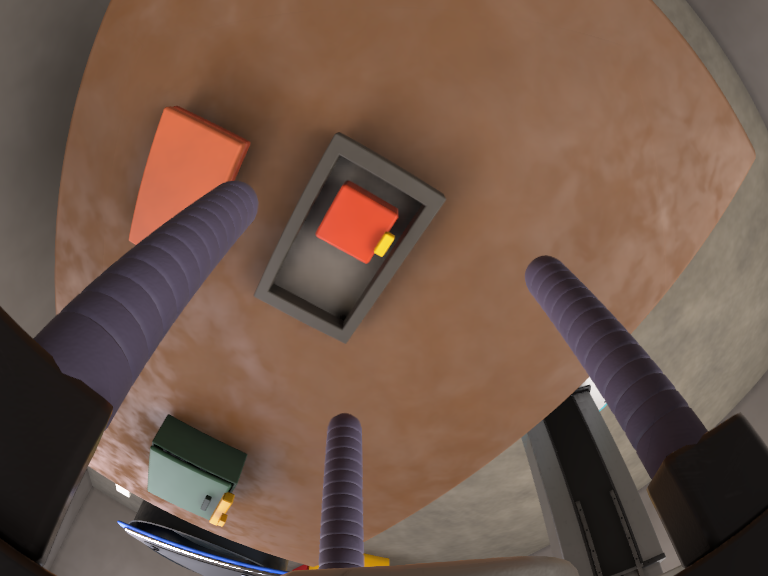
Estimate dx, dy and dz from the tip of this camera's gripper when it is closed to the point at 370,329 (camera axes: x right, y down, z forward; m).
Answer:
(-0.007, 0.022, 0.120)

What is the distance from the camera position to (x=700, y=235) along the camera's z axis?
8.32 inches

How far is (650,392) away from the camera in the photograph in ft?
0.208

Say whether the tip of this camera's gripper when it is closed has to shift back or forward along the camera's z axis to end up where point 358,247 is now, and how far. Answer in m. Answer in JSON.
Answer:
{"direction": "forward", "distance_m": 0.066}

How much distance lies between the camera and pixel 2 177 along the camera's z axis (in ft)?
2.008

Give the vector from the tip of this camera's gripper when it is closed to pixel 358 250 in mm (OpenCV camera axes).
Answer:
(-12, -30, 67)

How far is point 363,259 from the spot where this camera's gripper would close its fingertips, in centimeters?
7.5

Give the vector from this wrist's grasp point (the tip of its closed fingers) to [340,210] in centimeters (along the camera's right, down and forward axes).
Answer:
(-2.2, -5.2, 5.6)

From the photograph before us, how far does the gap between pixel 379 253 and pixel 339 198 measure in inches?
1.51

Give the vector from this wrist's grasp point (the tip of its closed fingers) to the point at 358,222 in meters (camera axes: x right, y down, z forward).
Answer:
(-0.012, -0.045, 0.059)

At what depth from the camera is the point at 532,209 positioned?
0.213 m

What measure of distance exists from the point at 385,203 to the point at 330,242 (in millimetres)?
39

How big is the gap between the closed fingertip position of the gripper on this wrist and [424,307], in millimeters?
114

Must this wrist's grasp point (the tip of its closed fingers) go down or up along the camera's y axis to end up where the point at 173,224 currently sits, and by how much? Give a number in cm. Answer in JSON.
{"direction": "up", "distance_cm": 2.2}

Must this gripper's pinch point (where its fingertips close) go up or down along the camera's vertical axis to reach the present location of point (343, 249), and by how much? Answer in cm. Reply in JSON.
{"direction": "up", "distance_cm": 3.1}

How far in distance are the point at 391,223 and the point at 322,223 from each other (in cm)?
3.9

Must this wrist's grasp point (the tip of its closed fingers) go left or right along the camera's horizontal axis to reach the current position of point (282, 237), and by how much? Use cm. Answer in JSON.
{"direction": "left", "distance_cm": 5.9}

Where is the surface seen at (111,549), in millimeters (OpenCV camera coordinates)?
(-2506, 2404, 1970)

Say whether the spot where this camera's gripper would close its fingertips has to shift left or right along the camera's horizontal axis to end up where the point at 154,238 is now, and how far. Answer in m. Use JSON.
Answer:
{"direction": "left", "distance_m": 0.043}

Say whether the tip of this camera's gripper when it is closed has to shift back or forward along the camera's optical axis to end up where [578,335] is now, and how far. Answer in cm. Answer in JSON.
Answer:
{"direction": "back", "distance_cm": 4.9}
